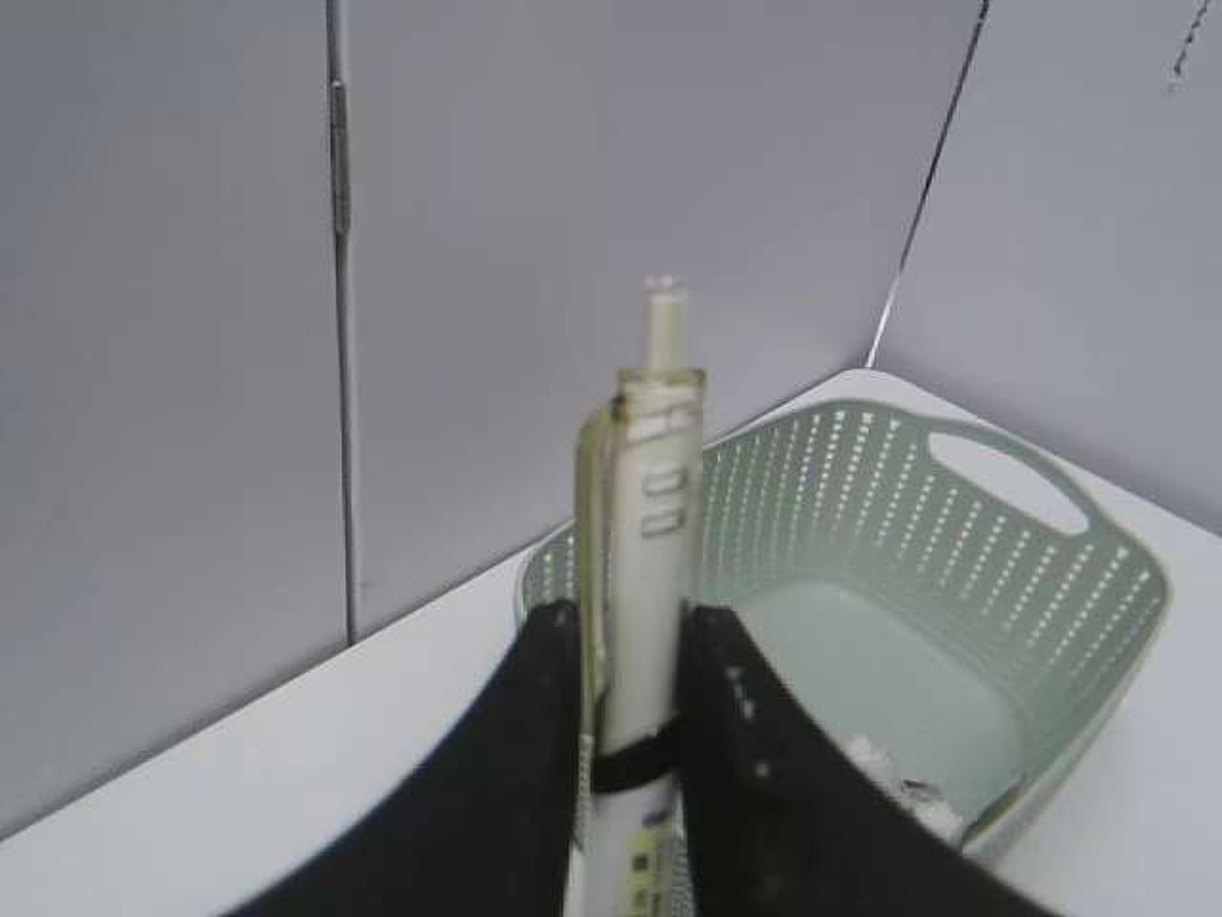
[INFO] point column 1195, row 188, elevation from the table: 159 mm
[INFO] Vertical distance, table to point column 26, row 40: 233 mm
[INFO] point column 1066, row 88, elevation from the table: 186 mm
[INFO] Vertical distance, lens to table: 294 mm
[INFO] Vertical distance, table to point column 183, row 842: 0 mm
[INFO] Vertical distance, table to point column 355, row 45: 226 mm
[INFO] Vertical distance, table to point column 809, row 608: 0 mm
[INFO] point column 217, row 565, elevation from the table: 68 mm
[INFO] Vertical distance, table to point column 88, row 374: 150 mm
